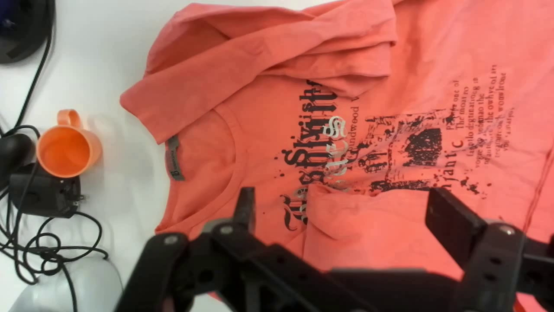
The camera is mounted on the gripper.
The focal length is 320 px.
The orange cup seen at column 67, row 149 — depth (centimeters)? Looking through the camera, the orange cup seen at column 67, row 149 is about 39.0 centimeters away.
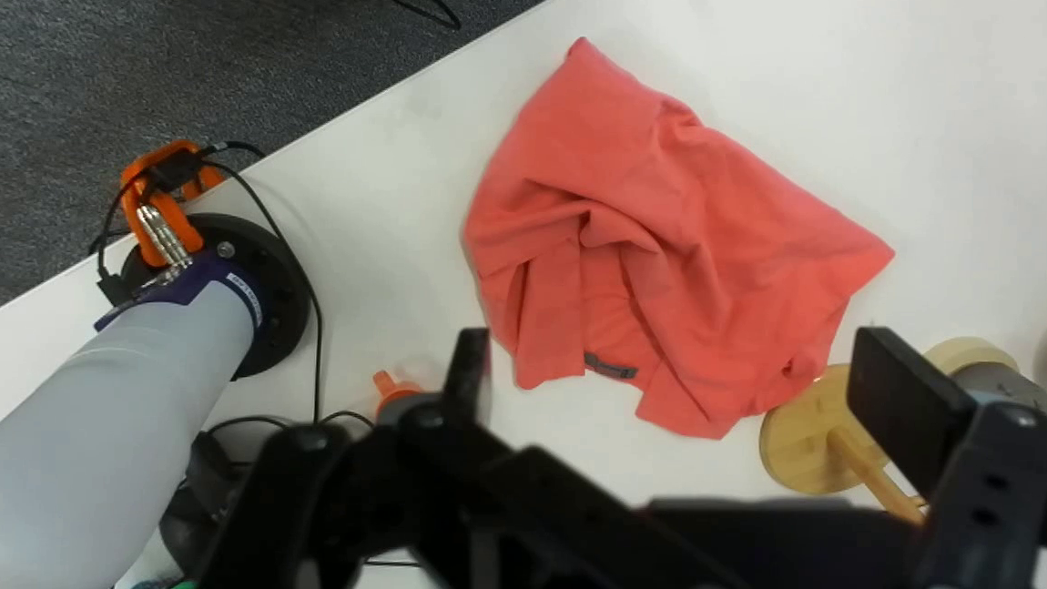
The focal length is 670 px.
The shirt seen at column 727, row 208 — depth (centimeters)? Looking through the camera, the shirt seen at column 727, row 208 is about 61.3 centimeters away.
